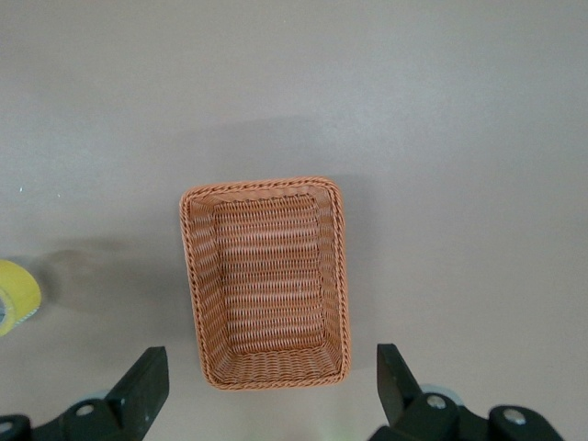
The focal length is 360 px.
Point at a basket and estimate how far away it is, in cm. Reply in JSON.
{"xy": [264, 243], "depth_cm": 60.0}
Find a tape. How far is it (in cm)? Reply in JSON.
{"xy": [19, 287], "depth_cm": 55.6}
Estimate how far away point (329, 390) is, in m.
0.645
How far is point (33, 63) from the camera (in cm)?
56.3
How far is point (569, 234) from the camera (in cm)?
58.1
